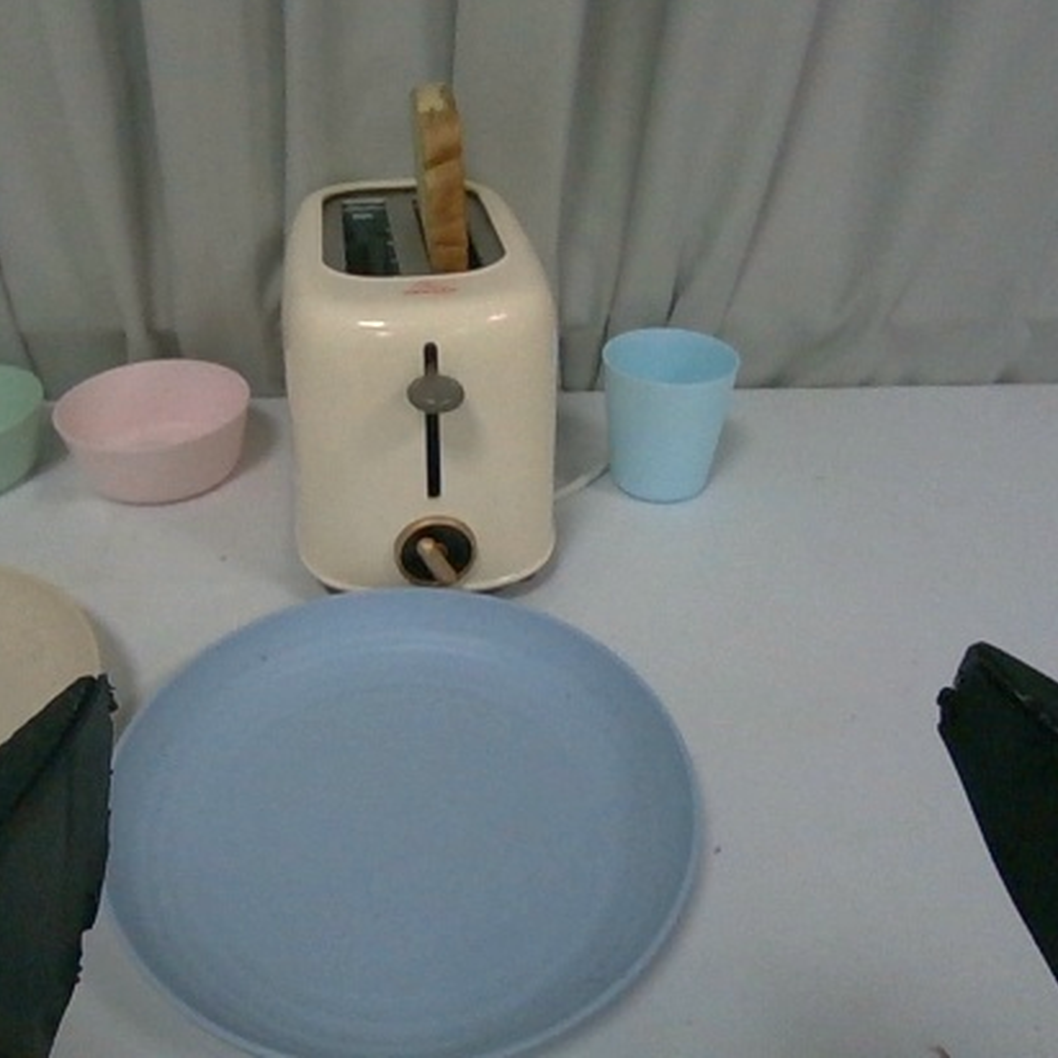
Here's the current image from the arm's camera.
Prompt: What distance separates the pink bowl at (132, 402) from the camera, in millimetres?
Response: Maybe 682 mm.

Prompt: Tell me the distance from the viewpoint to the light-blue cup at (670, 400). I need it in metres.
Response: It's about 0.574 m away.

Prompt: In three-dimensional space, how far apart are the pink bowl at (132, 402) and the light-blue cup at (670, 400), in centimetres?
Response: That's roughly 34.7 cm.

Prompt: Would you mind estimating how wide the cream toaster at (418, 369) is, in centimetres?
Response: roughly 12.6 cm

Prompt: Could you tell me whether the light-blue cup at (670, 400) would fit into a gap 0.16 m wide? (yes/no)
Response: yes

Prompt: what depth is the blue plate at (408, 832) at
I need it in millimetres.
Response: Estimated at 403 mm.

